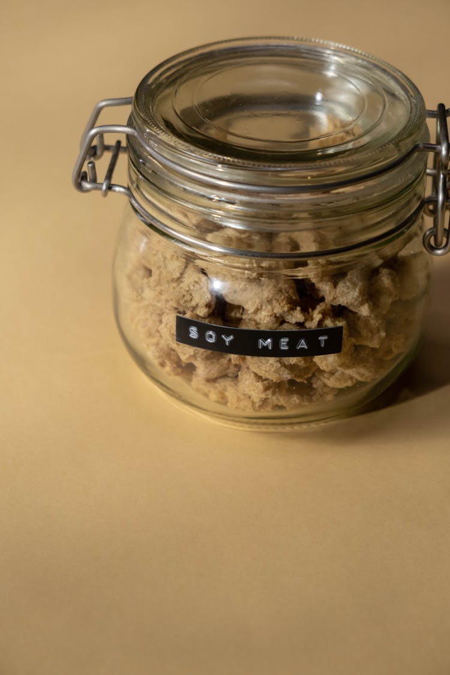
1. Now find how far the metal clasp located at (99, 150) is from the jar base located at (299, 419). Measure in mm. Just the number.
116
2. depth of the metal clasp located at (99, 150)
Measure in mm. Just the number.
435
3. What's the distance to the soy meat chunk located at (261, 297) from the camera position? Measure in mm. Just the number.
388
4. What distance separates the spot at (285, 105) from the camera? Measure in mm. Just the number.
421
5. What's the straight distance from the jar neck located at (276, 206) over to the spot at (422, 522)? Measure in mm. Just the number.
113
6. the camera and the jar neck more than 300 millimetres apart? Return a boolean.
true
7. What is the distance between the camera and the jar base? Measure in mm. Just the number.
425
